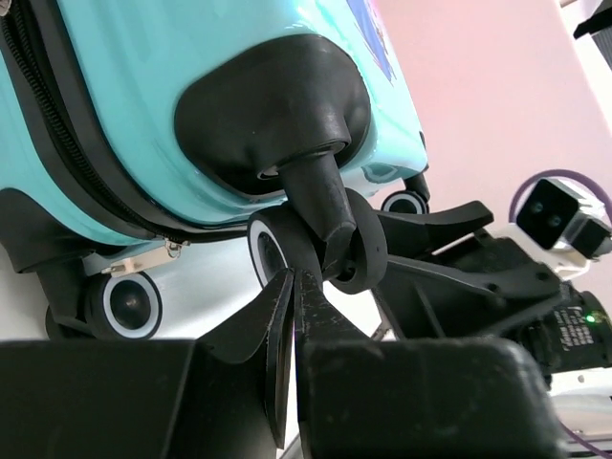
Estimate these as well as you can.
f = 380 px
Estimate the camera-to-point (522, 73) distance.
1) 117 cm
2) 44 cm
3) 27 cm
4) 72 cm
4) 72 cm
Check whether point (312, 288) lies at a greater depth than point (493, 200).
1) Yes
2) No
2) No
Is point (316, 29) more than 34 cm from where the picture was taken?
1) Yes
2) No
2) No
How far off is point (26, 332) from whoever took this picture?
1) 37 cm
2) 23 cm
2) 23 cm
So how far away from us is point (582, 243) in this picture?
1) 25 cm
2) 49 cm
1) 25 cm
